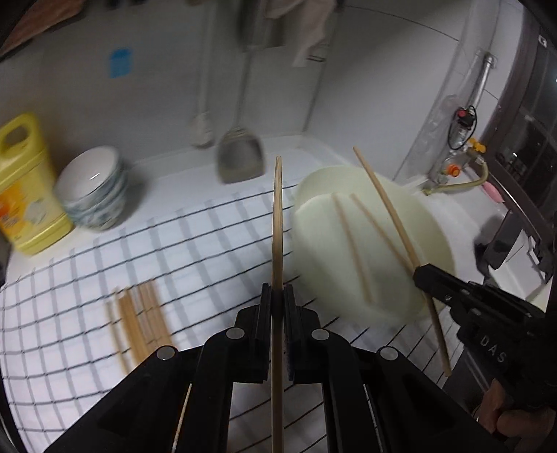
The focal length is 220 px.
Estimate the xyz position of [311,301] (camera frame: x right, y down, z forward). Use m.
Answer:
(0.044, 0.099, 0.282)

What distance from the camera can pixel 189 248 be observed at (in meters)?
0.29

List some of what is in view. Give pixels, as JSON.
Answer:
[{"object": "jug", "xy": [19, 184]}, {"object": "cloth", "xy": [59, 301]}]

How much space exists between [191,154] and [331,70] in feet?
1.19

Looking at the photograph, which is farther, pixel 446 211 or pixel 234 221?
pixel 446 211

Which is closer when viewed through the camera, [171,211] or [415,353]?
[415,353]

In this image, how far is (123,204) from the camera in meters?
0.28

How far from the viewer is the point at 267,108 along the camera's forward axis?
1.426 ft

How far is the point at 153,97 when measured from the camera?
0.28m

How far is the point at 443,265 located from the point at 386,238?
11.8cm

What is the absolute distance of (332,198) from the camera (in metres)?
0.40

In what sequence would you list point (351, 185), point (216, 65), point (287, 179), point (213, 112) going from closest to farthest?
point (216, 65) → point (213, 112) → point (351, 185) → point (287, 179)

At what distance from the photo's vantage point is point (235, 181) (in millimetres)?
408

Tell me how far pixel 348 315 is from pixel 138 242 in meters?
0.29

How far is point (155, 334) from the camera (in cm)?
20.6

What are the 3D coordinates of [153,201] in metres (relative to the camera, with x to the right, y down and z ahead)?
(-0.215, -0.045, 0.341)

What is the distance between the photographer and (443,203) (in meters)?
0.56

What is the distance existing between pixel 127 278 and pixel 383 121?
50.8cm
